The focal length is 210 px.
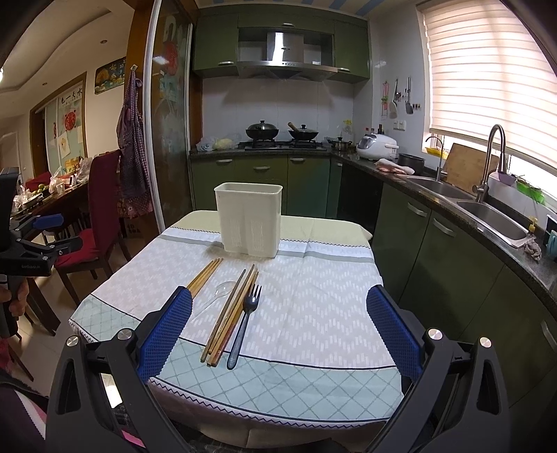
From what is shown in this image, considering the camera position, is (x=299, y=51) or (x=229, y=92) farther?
(x=229, y=92)

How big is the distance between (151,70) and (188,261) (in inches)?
48.65

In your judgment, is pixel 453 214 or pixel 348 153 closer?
pixel 453 214

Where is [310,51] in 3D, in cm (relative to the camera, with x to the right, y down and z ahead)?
(38.0, -201.1, 177.1)

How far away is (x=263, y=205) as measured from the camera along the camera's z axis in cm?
43.0

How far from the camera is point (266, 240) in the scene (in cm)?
47.2

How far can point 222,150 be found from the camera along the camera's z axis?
1871 millimetres

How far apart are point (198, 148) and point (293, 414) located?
6.885 feet

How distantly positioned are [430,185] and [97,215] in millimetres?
1910

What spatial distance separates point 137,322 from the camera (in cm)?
29.6

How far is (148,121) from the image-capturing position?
36.03 inches

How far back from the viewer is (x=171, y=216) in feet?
4.62

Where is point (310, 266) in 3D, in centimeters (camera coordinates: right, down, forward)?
(7.4, 7.8, 46.4)

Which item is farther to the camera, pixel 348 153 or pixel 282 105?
pixel 282 105

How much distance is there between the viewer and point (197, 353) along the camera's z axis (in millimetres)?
263

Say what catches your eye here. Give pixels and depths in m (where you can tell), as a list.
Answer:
- black fork [251, 302]: 0.356 m
- clear plastic spoon [222, 289]
- white utensil holder [248, 217]: 0.453 m

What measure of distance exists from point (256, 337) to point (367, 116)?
227.0 centimetres

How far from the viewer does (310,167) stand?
1.87m
